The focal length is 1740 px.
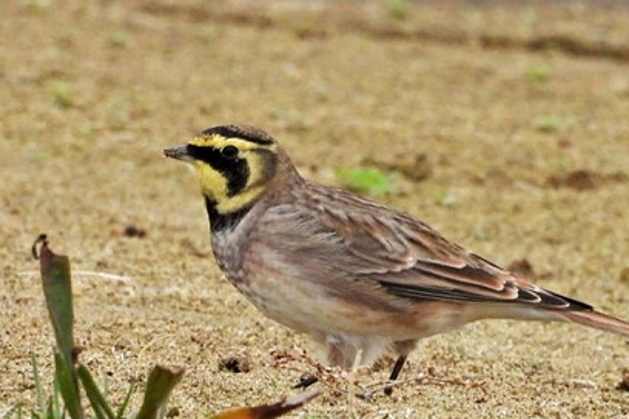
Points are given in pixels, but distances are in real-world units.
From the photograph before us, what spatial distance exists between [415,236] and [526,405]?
0.95 meters

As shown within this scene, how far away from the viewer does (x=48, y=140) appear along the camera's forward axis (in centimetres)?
1032

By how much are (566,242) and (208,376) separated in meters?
3.58

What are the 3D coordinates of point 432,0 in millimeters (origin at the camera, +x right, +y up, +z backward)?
(984, 1743, -14536)

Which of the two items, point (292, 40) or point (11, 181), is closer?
point (11, 181)

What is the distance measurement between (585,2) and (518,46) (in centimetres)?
180

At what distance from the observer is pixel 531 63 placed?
1302cm

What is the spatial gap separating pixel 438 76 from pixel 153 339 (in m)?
5.78

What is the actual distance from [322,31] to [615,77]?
7.21ft

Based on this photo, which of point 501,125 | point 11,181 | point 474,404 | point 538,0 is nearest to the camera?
point 474,404

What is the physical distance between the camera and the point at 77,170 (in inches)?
393

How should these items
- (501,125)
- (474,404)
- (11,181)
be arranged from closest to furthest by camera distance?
(474,404)
(11,181)
(501,125)

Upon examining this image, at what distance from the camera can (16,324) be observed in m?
6.95

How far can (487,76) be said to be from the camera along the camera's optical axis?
40.9ft

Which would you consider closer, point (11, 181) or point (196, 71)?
point (11, 181)

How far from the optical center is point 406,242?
7.01m

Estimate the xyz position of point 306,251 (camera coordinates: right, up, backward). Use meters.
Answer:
(-0.03, -0.17, -6.80)

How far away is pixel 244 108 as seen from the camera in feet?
35.9

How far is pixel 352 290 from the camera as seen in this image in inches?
266

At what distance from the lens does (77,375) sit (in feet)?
16.4

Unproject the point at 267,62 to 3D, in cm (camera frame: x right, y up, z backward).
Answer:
(-33, 102, -1205)

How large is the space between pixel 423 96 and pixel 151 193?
268 cm
